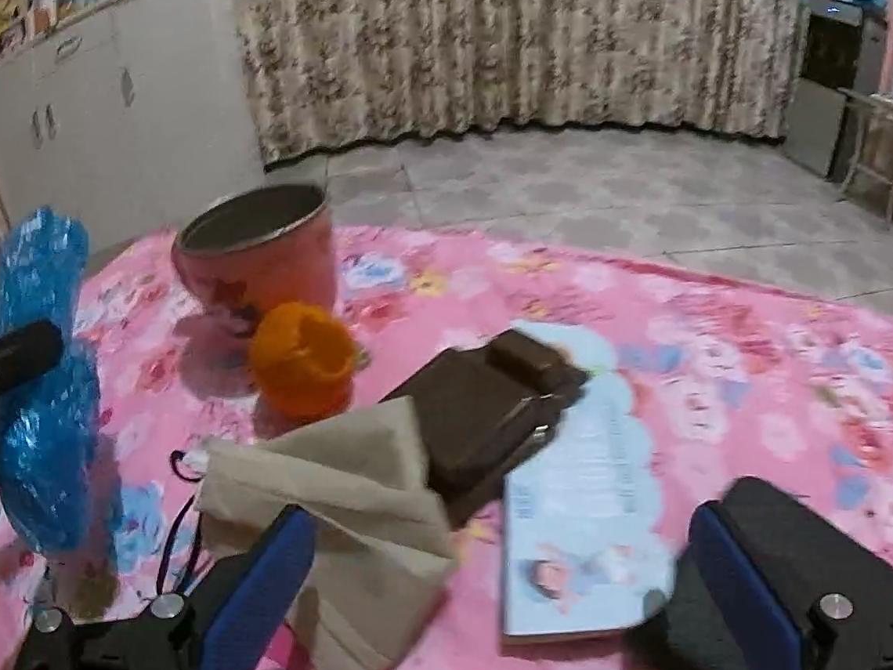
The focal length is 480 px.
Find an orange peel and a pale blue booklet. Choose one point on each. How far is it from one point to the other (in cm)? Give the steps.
Orange peel: pixel (301, 362), depth ≈ 17.4 cm
Pale blue booklet: pixel (584, 480), depth ≈ 16.4 cm
Gap in the image plane ≈ 11.3 cm
Depth gap = 17.4 - 16.4 = 1.0 cm
Straight-line distance = √(gap in the image plane² + depth gap²) = √(11.3² + 1.0²) = 11.3 cm
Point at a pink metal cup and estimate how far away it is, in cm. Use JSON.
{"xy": [263, 260], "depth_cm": 18.0}
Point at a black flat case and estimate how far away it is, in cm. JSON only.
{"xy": [811, 558], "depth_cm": 12.8}
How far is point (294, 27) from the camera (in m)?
1.466
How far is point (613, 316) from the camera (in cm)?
24.8
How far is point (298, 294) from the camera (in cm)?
20.1
